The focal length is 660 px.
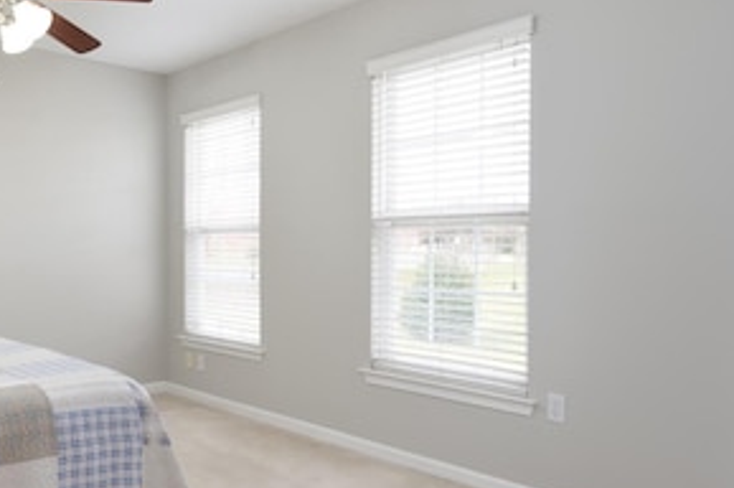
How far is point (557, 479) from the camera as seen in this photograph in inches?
123

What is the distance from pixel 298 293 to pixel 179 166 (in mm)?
1537

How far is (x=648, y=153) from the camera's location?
2.91 meters

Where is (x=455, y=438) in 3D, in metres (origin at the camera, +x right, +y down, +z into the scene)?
(0.40, 0.96, 3.44)

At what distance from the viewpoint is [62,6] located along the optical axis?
3.51m

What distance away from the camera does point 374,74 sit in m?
3.70

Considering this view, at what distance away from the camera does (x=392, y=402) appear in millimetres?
3677

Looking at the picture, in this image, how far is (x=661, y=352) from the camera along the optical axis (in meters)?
2.88

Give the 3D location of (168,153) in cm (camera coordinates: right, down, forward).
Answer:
(-156, -70, 498)

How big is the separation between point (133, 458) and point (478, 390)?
1.82 m

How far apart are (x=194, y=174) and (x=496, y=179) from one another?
7.93ft

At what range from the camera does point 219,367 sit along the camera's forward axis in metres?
4.62

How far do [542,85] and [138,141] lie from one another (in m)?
2.96

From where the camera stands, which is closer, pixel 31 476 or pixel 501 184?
pixel 31 476

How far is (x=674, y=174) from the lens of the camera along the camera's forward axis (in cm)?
286

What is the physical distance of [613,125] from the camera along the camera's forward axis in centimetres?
298

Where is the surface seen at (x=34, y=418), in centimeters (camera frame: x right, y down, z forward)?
(-99, 52, 182)

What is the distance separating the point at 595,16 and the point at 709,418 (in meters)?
1.64

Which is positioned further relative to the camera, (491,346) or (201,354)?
(201,354)

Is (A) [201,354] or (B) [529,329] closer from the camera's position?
(B) [529,329]

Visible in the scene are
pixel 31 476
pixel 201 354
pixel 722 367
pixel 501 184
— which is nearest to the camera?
pixel 31 476

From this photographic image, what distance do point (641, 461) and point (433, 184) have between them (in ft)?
4.95

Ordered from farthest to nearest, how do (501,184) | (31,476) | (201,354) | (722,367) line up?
1. (201,354)
2. (501,184)
3. (722,367)
4. (31,476)
